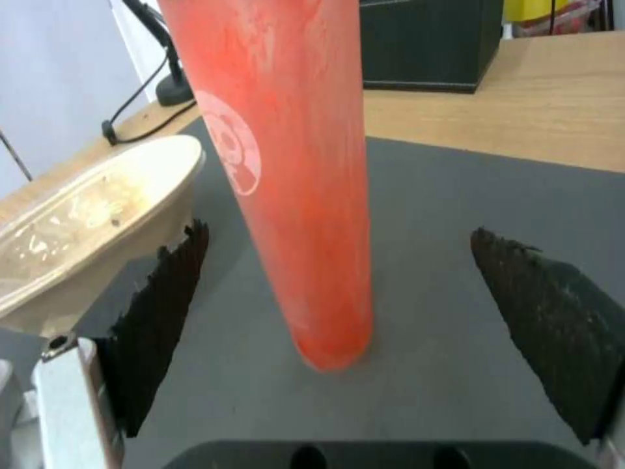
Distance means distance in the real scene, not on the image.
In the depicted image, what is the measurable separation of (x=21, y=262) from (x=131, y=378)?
0.299 meters

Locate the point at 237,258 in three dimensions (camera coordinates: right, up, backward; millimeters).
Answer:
(-76, -18, -313)

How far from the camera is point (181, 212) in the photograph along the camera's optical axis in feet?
0.944

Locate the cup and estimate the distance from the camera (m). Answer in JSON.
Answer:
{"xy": [293, 163], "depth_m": 0.128}

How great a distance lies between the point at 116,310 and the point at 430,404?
17.6 cm

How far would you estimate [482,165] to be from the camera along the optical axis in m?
0.319

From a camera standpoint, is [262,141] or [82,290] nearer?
[262,141]

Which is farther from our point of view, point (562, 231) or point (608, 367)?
point (562, 231)

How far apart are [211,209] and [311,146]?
0.914ft

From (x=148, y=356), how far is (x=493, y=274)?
11.1 cm

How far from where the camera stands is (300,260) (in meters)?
0.157

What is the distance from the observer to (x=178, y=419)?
221 millimetres

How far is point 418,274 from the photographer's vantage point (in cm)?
25.3

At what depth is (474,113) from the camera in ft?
1.266

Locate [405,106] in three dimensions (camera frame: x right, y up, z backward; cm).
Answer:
(12.5, 13.1, -43.4)

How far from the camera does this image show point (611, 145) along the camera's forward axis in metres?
0.297

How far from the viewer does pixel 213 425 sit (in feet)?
0.700

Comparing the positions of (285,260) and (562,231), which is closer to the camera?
(285,260)
